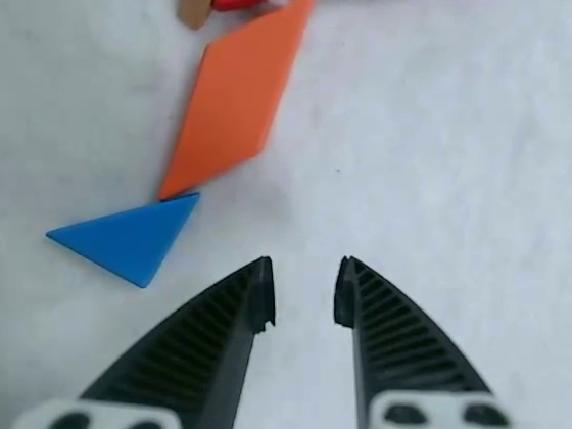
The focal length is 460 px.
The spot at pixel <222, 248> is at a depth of 15.7 cm.
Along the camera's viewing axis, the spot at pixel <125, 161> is 14.9 cm out.
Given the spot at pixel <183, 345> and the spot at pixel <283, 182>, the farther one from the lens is the spot at pixel <283, 182>.
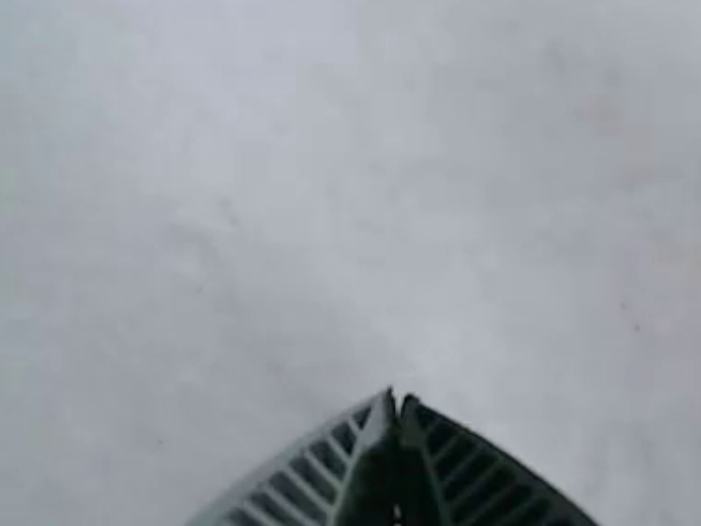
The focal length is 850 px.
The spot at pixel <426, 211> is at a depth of 12.5 cm.
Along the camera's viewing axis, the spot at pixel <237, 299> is 13.1 cm out.
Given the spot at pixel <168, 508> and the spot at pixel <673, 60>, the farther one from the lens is the spot at pixel <168, 508>.
